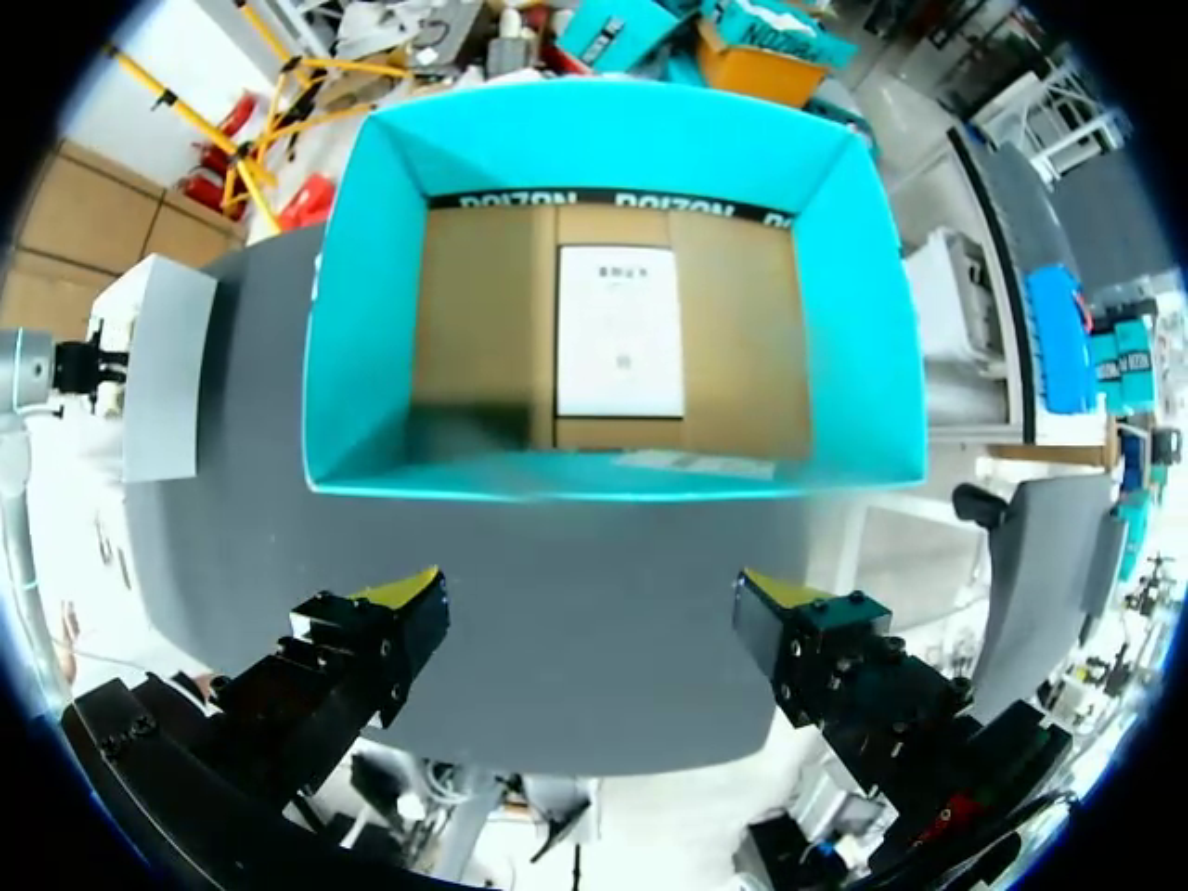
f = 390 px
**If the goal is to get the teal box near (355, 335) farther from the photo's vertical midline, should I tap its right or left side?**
right

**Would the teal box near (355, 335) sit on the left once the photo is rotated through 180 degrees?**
no

